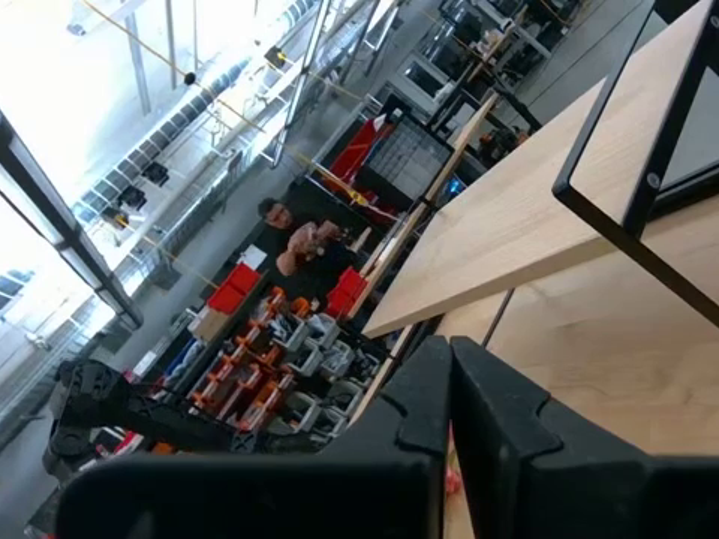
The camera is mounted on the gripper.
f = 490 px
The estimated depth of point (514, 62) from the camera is 367.9 cm.
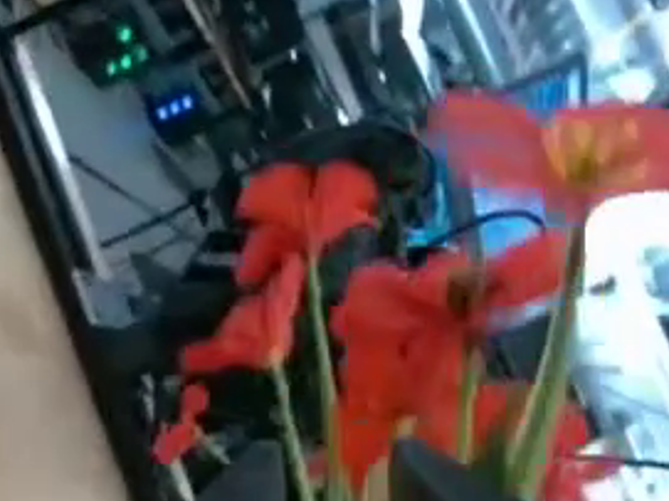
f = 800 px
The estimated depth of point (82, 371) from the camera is 64.1 cm.
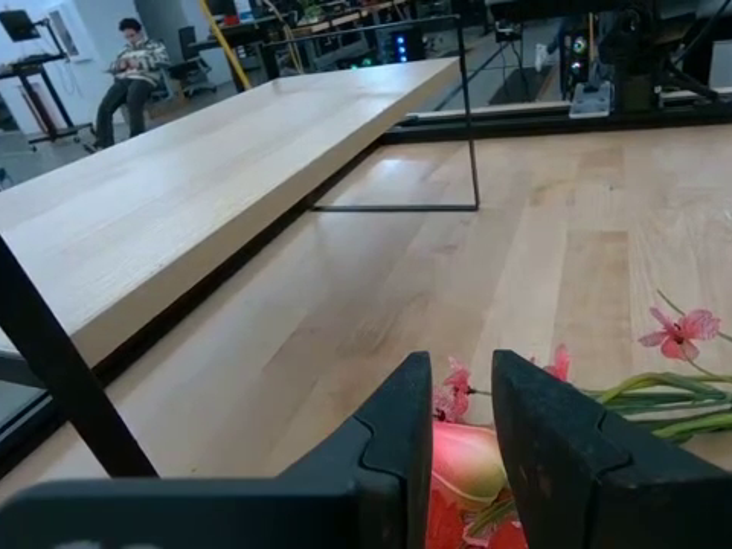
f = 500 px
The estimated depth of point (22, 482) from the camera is 31.2 cm.
